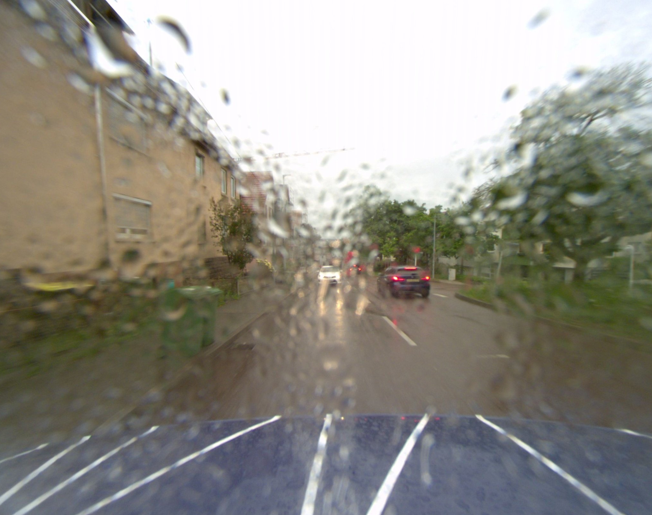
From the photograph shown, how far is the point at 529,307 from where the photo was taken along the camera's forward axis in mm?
8567

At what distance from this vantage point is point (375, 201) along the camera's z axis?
1893 inches

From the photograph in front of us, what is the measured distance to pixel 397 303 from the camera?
450 inches

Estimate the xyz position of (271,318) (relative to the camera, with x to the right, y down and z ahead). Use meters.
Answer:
(-1.68, 1.93, 9.10)

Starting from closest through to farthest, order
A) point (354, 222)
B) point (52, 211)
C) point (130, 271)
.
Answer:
1. point (52, 211)
2. point (130, 271)
3. point (354, 222)

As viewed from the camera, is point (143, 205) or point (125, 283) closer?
point (125, 283)

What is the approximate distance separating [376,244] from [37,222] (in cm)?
3965

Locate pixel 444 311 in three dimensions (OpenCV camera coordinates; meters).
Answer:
(3.94, 1.80, 9.55)

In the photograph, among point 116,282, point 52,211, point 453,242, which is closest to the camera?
point 52,211

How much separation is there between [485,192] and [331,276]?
11.9 metres

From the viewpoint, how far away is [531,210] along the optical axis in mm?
8320

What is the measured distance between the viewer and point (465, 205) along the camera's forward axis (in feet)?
97.4

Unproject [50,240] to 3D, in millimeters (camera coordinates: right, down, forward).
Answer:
(-5972, -367, 6429)

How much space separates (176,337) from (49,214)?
473 cm

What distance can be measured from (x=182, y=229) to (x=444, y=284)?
2052 cm

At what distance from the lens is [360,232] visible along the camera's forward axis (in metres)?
45.5

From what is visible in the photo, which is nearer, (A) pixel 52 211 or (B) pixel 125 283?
(A) pixel 52 211

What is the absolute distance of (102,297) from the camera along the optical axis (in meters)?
7.82

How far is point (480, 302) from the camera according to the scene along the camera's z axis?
1031 cm

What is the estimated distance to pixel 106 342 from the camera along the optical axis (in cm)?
522

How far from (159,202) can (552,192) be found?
501 inches

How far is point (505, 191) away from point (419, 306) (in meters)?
4.67

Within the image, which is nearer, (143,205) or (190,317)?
(190,317)
